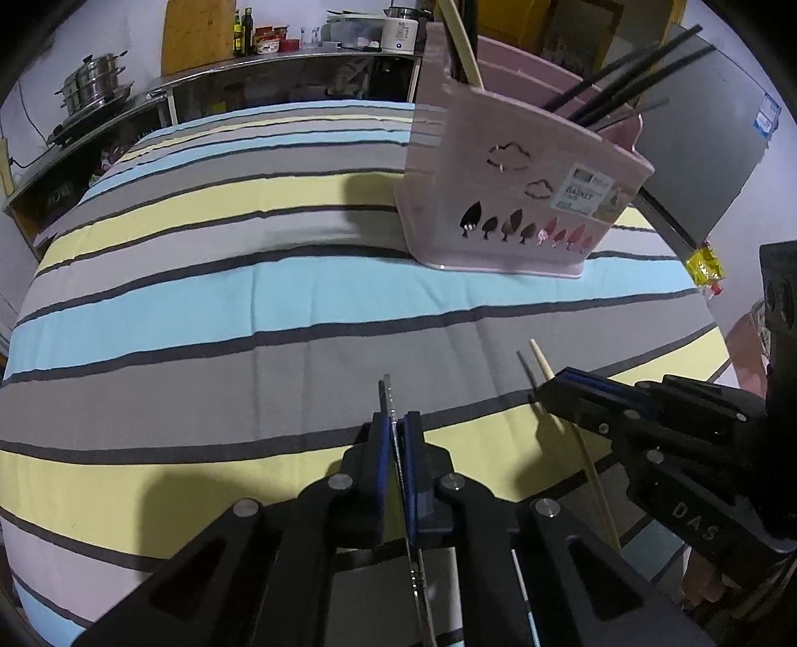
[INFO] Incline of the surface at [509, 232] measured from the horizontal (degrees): 87
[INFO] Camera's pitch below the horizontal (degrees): 56
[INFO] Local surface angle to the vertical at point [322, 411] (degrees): 90
